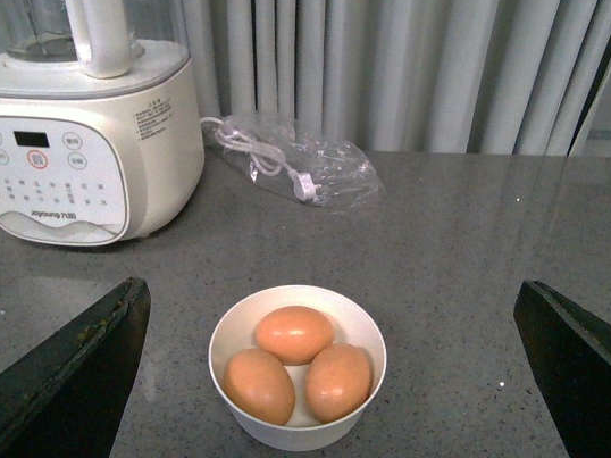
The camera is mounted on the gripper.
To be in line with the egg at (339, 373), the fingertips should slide 1 inch right.
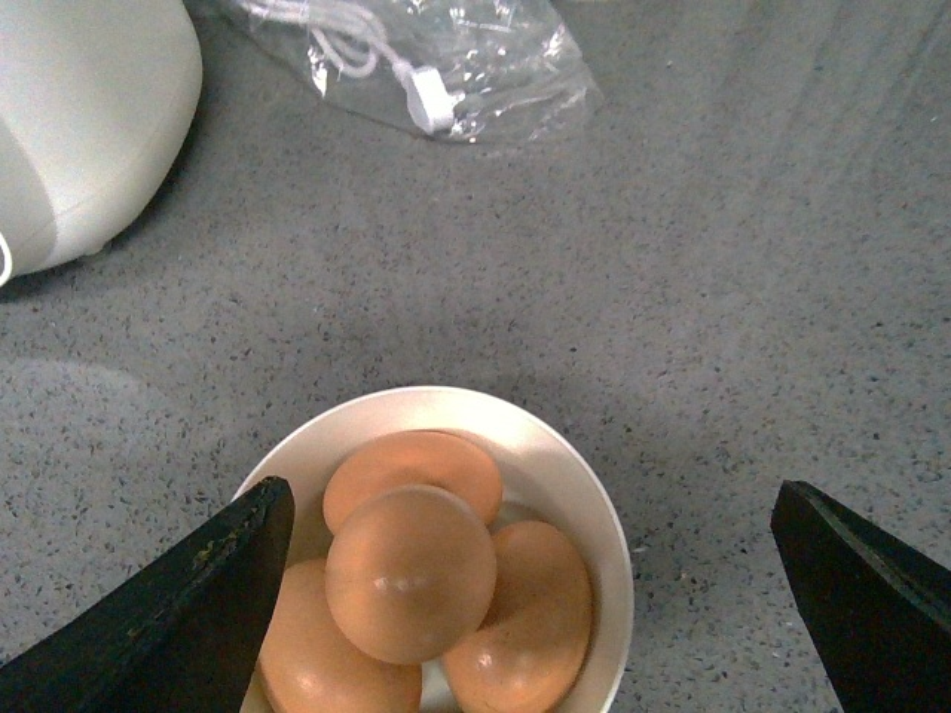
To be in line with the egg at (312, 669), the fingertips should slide 2 inches left.
